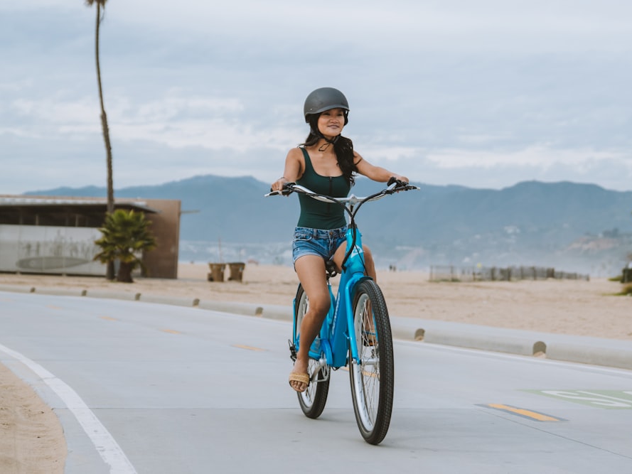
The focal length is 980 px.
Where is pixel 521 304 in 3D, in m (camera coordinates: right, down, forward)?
(7.07, 2.32, 33.64)

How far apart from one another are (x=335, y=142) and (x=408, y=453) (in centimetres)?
219

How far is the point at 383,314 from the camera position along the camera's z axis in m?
5.85

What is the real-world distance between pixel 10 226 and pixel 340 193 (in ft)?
160

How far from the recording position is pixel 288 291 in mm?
46527

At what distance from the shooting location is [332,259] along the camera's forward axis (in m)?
6.66

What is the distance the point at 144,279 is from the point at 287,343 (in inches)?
1531

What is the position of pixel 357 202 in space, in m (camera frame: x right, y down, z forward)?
(0.27, -0.23, 6.40)

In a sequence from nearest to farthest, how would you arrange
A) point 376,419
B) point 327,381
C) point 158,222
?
1. point 376,419
2. point 327,381
3. point 158,222

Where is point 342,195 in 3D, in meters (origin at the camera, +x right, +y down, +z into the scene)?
(0.18, -0.28, 6.72)

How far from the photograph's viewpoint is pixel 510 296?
148 ft

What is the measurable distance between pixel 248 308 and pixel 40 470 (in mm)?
19114

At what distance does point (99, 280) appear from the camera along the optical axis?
49904 mm

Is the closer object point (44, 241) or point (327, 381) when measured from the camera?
point (327, 381)

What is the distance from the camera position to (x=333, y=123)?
673 cm

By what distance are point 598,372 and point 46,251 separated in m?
44.4

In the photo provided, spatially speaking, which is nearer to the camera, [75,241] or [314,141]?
[314,141]

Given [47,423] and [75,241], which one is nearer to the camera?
[47,423]

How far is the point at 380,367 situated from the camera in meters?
5.83

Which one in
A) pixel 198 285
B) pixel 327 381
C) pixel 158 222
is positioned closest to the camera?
pixel 327 381

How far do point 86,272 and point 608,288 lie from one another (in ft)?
116

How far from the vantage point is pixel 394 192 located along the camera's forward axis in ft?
21.1

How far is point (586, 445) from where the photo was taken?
20.6ft
